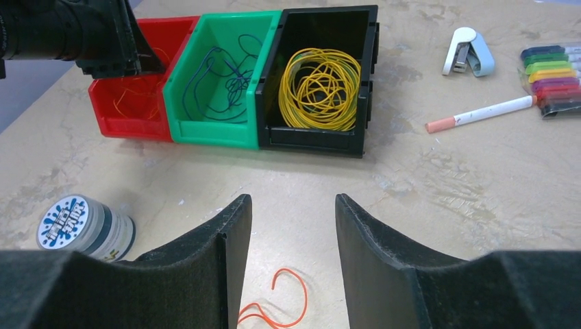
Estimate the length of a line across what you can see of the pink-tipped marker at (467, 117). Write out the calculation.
Physical size ≈ 12.5 cm
Edges: (426, 128), (536, 99)
Size in the image = √((536 - 426)² + (128 - 99)²) = 114 px
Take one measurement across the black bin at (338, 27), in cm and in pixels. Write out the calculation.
Physical size ≈ 12.1 cm
Edges: (262, 71), (372, 82)
Size in the image = √((372 - 262)² + (82 - 71)²) = 111 px
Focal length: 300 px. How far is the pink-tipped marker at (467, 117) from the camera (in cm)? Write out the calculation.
Distance from the camera = focal length · physical size / size in the image = 300 · 12.5 / 114 = 32.9 cm
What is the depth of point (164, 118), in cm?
37.3
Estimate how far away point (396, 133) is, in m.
0.36
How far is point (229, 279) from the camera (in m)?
0.10
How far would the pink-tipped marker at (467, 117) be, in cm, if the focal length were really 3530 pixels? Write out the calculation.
Distance from the camera = focal length · physical size / size in the image = 3530 · 12.5 / 114 = 387.1 cm
